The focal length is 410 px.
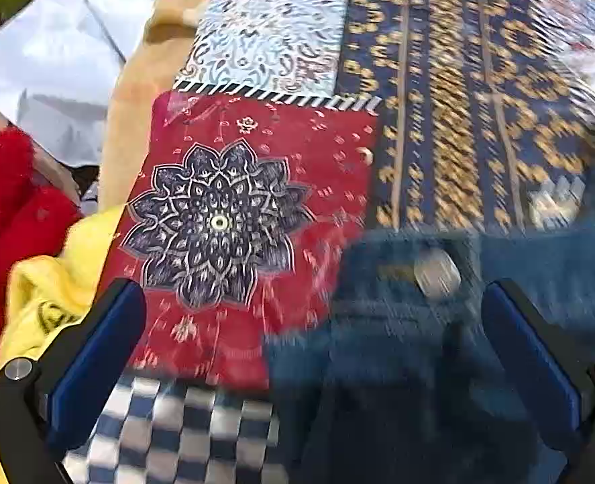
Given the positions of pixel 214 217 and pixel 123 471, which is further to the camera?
pixel 214 217

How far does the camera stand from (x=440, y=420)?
0.537ft

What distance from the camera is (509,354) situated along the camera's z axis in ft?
0.308

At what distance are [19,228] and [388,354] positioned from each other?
1.045ft

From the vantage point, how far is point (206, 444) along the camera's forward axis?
7.58 inches

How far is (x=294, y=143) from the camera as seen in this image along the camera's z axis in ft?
0.924

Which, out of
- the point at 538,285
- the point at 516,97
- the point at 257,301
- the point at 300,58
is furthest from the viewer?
the point at 300,58

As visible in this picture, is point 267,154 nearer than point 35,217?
Yes

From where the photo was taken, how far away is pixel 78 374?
0.246 ft

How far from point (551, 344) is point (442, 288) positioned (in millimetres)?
78

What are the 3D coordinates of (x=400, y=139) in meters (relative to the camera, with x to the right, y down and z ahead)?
(0.069, -0.067, 0.263)

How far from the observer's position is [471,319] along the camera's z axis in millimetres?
154

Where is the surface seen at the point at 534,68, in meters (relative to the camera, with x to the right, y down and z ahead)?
(0.196, -0.135, 0.276)

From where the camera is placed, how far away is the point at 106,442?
17.9cm

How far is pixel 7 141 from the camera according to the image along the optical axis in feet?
1.025

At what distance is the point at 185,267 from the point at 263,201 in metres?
0.065

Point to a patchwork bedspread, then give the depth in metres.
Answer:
[286,50], 0.303 metres

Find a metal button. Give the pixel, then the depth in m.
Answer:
[437, 271], 0.157 m

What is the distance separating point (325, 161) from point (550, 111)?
0.545 feet
